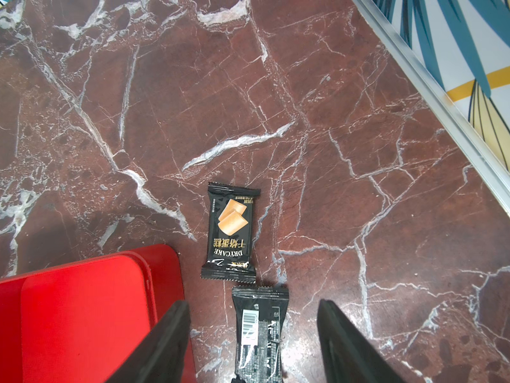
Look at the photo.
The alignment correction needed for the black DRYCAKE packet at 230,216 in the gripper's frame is 0.9 in left and 1.2 in down.
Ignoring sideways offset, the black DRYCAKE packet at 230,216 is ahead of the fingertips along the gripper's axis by 4.6 in.
